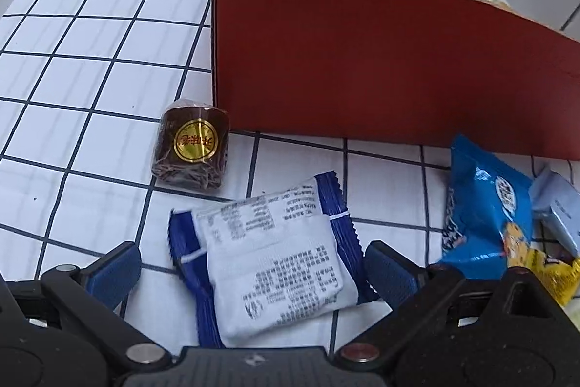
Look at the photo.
In the comparison between the brown round snack located at (190,151) and the red cardboard box, the closer to the camera is the red cardboard box.
